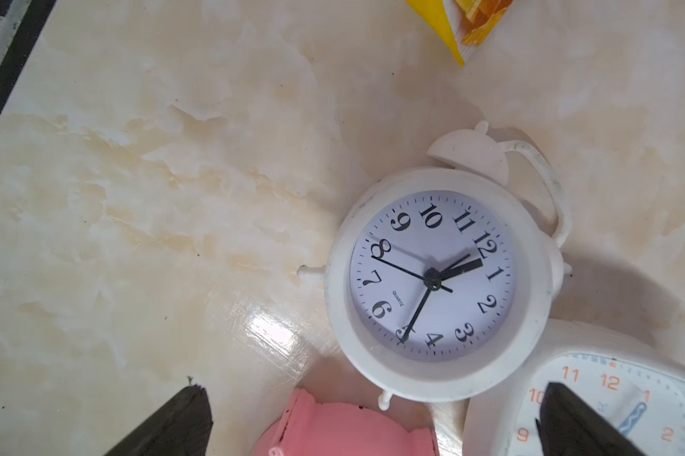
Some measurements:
how much sideways and how much vertical for the gripper to target the white alarm clock at (444, 268)
(in millimeters)
=> 31mm right and 6mm up
How far forward until the jaws are level with the white alarm clock at (444, 268), in millimeters?
=> 52mm
